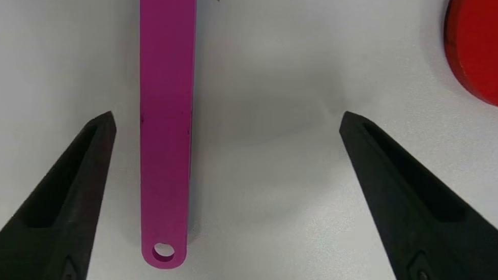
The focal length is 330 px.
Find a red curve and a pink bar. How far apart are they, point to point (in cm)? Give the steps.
Red curve: pixel (488, 42), depth: about 11.6 cm
Pink bar: pixel (166, 109), depth: about 12.2 cm
Difference across the image: about 11.8 cm
Depth difference = 12.2 - 11.6 = 0.6 cm
Total distance = sqrt(difference across the image^2 + depth difference^2) = sqrt(11.8^2 + 0.6^2) = 11.8 cm
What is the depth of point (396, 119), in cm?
13.2
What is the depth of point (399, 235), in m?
0.09
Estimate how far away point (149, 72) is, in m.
0.12
